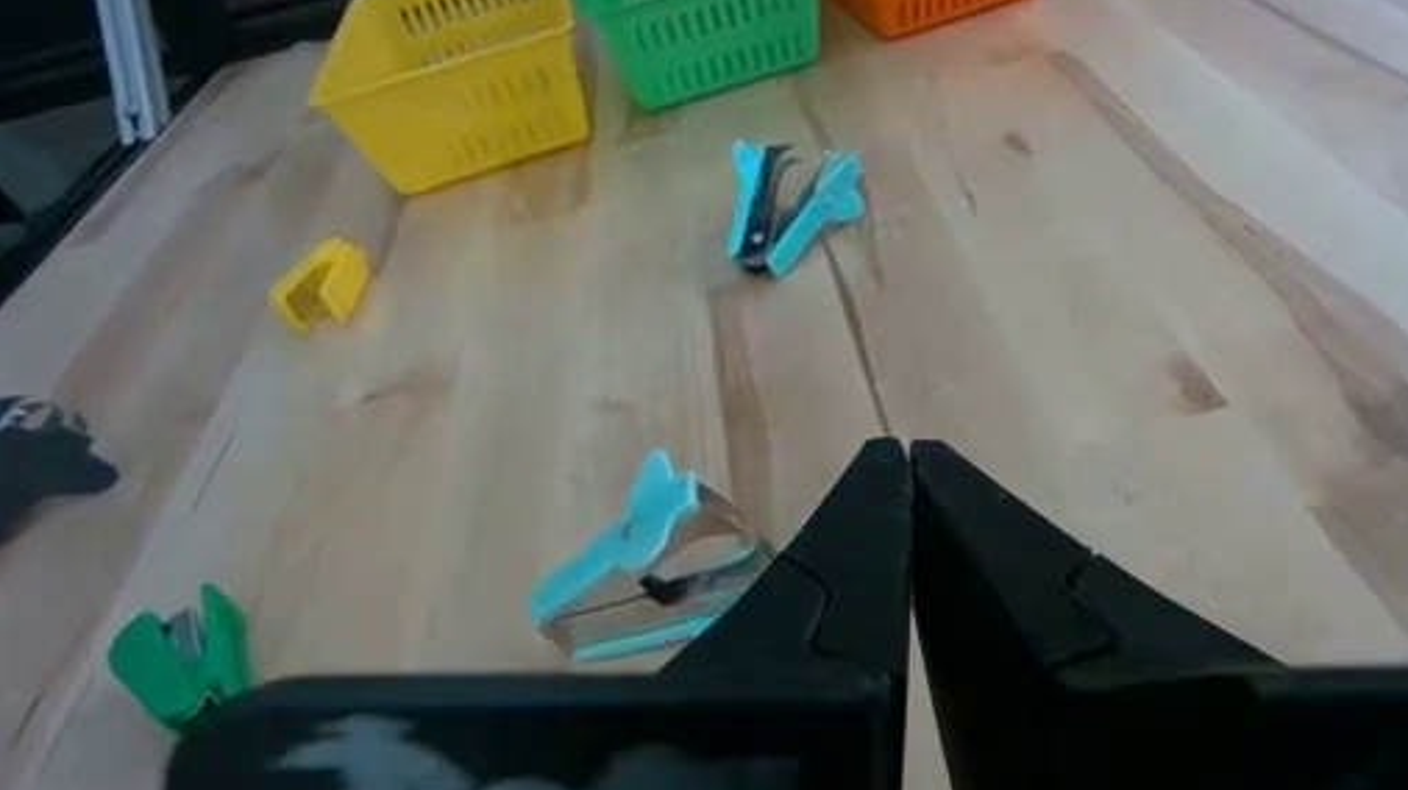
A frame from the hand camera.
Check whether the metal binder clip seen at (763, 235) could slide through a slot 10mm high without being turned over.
no

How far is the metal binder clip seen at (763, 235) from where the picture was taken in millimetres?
around 311mm

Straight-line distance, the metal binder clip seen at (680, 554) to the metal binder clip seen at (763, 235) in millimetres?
around 148mm

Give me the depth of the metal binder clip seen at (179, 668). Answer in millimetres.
around 207mm

